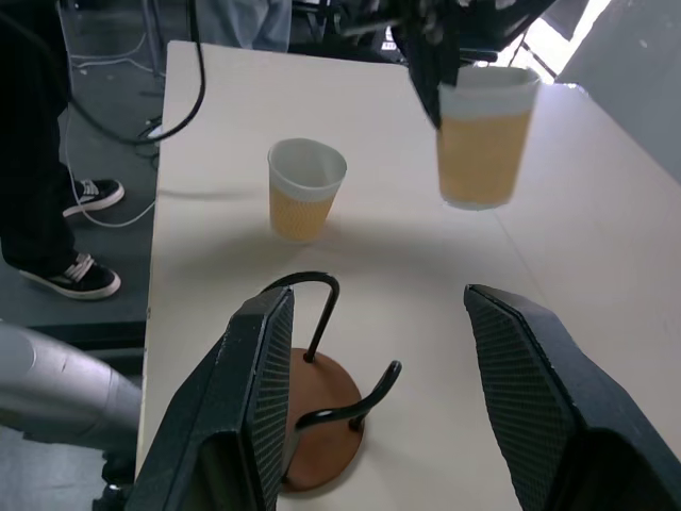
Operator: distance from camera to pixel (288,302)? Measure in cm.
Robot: 9 cm
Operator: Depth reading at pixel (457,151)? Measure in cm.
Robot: 28 cm
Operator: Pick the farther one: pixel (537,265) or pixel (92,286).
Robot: pixel (92,286)
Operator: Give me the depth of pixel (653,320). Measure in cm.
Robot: 45 cm
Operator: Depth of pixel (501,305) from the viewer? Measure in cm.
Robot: 8 cm
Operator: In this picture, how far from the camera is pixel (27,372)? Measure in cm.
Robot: 40 cm
